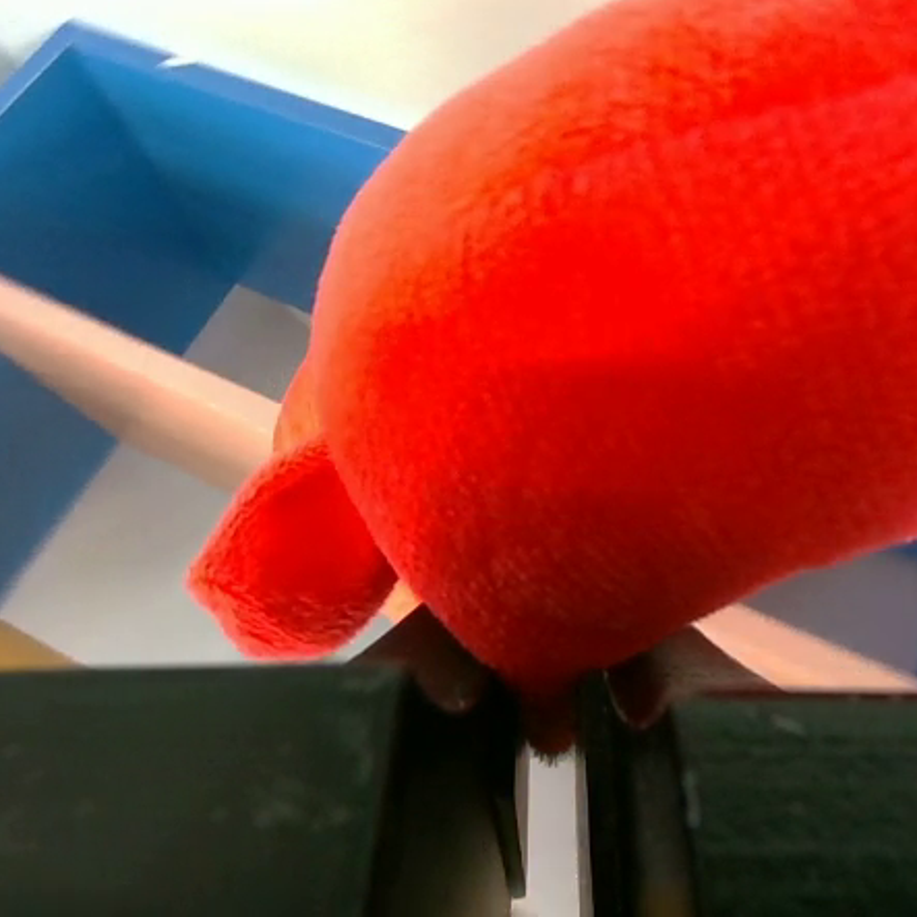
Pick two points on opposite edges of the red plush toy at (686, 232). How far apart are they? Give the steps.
Actual span ≈ 5.1 cm
Opposite edges: (611, 5), (798, 569)
Span in pixels = √((798 − 611)² + (569 − 5)²) = 594 px
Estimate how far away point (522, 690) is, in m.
0.068
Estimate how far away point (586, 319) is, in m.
0.064
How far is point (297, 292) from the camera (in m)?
0.528
